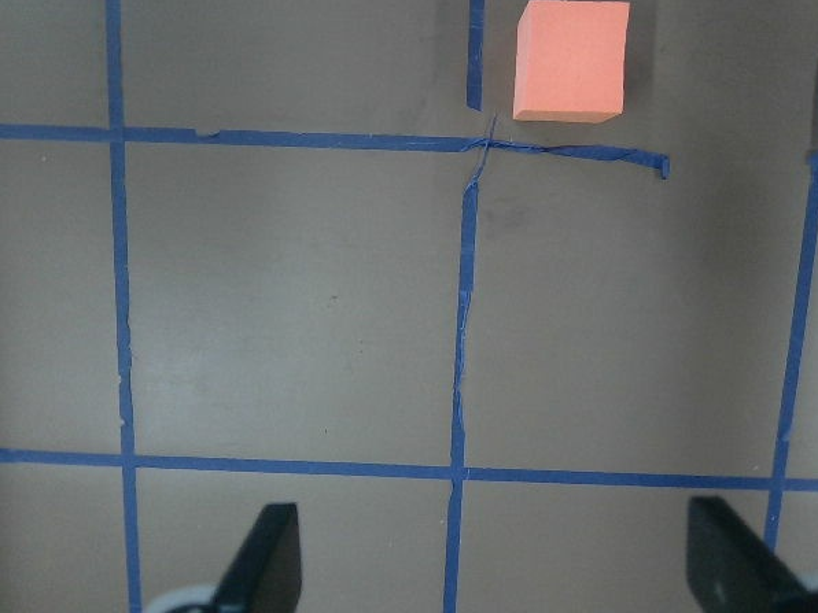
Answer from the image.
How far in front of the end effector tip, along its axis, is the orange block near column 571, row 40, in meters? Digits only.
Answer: 0.226
